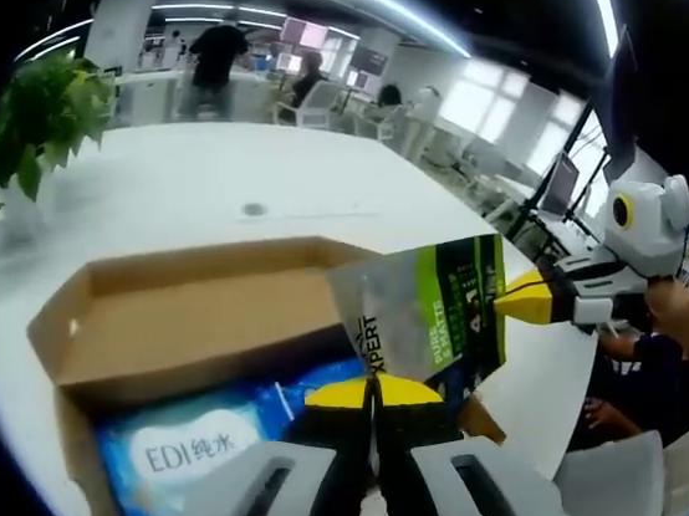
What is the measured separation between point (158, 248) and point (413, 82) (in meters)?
6.227

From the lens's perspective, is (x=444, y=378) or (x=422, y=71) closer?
(x=444, y=378)

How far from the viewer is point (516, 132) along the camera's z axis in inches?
138.40

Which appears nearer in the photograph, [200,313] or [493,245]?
[493,245]

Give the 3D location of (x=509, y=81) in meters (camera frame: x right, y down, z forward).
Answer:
(2.916, -3.314, 3.312)

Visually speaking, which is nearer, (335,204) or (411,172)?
(335,204)

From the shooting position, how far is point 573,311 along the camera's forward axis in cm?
13.1

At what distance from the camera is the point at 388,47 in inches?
180.49

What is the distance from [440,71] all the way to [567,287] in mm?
6058

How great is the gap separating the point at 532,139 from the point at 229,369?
500.7 centimetres

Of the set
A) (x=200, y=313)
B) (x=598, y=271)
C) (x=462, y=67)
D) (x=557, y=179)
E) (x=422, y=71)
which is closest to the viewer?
(x=598, y=271)

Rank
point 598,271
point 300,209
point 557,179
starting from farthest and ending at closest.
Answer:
point 557,179
point 300,209
point 598,271

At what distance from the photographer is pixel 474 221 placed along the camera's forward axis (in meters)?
0.720

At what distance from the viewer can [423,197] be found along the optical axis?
726mm

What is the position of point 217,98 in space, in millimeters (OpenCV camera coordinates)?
(-1306, -1550, 2028)

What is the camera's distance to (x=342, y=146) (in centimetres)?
87.7

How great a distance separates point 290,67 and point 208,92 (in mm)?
1141

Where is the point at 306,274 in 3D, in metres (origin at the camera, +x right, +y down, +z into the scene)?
(-0.047, 0.020, 0.324)

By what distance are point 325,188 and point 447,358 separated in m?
0.481

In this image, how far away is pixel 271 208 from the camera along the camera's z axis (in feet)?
1.461

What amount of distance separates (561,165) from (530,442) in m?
0.834

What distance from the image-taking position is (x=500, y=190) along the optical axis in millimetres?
2121

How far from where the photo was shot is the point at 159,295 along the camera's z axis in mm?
228
